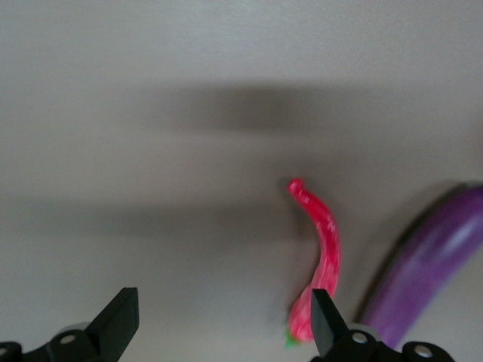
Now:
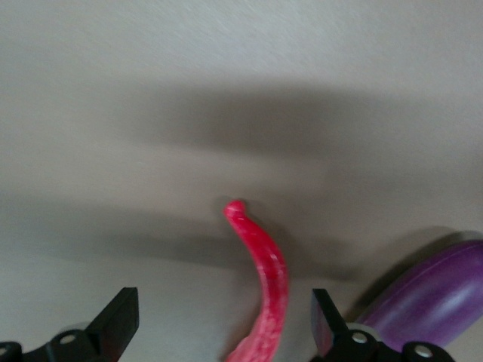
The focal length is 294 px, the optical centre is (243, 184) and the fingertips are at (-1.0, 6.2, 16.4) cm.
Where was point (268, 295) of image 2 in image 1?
[325, 247]
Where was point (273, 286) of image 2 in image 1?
[329, 240]
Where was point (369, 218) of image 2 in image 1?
[395, 179]
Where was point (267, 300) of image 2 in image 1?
[325, 252]
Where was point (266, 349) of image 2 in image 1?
[327, 289]
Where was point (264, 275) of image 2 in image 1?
[322, 233]
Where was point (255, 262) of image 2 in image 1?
[315, 225]
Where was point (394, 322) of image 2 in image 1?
[424, 253]
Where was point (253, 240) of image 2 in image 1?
[312, 208]
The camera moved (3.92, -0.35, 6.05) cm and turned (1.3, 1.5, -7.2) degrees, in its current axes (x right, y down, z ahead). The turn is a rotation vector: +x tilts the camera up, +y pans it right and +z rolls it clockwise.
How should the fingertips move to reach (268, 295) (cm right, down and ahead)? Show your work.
In image 1: (325, 247)
Lens distortion: small
Without the rotation = (325, 247) rotated by (-1.3, -1.5, 7.2) degrees = (308, 263)
Shift in x = 308 - 268 = 40 px
Pixels from centre = 308 - 243 = 65 px
Depth = (focal length × move right - pixels from centre × move ahead) / shift = (294 × 3.92 - 65 × 6.05) / 40 = (1152.48 - 393.25) / 40 = 759.23 / 40 = 19.0 cm
Right of the camera = (x - centre x) × depth / focal length = (268 - 243) × 19.0 / 294 = 1.6 cm
Down from the camera = (y - centre y) × depth / focal length = (295 - 184) × 19.0 / 294 = 7.2 cm
Offset = (right, down, depth) - fingertips = (1.6, 7.2, 19.0) - (-1.0, 6.2, 16.4) = (2.6, 1.0, 2.6) cm
Between the fingers? no
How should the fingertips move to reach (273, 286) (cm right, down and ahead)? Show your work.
In image 1: (329, 240)
Lens distortion: small
Without the rotation = (329, 240) rotated by (-1.3, -1.5, 7.2) degrees = (313, 256)
Shift in x = 313 - 273 = 40 px
Pixels from centre = 313 - 243 = 70 px
Depth = (focal length × move right - pixels from centre × move ahead) / shift = (294 × 3.92 - 70 × 6.05) / 40 = (1152.48 - 423.5) / 40 = 728.98 / 40 = 18.2 cm
Right of the camera = (x - centre x) × depth / focal length = (273 - 243) × 18.2 / 294 = 1.9 cm
Down from the camera = (y - centre y) × depth / focal length = (286 - 184) × 18.2 / 294 = 6.3 cm
Offset = (right, down, depth) - fingertips = (1.9, 6.3, 18.2) - (-1.0, 6.2, 16.4) = (2.9, 0.1, 1.8) cm
Between the fingers? no
